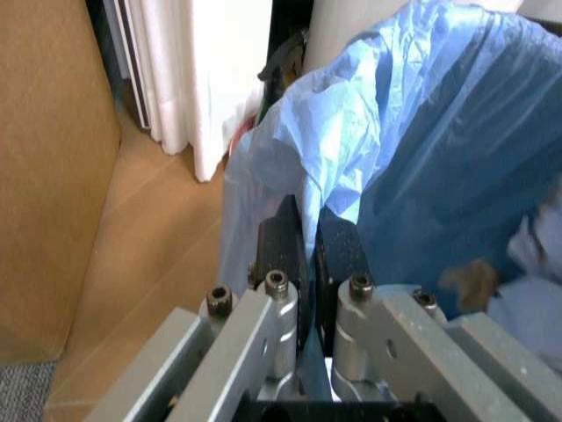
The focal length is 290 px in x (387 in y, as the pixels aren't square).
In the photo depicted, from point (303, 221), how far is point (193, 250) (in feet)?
1.339

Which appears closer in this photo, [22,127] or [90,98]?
[22,127]

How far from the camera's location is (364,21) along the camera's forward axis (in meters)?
0.463

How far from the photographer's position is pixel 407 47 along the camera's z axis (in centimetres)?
12.4

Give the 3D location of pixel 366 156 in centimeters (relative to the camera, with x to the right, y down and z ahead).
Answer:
(3.8, -1.8, 12.2)

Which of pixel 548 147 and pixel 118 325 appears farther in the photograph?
pixel 118 325

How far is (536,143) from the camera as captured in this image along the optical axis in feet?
0.518

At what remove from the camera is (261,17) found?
439 mm

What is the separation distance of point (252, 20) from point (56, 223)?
0.338 m

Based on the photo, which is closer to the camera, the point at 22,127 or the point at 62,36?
the point at 22,127

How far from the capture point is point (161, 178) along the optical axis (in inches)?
20.54

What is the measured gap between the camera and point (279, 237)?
101 millimetres

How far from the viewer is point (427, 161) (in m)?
0.182

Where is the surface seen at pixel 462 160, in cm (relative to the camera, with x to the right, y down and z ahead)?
(11.6, -2.5, 17.8)

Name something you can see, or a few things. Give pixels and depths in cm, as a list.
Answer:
- blue liner [413, 141]: 17.5 cm

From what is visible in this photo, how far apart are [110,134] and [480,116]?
1.687 feet

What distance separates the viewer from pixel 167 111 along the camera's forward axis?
0.470 metres
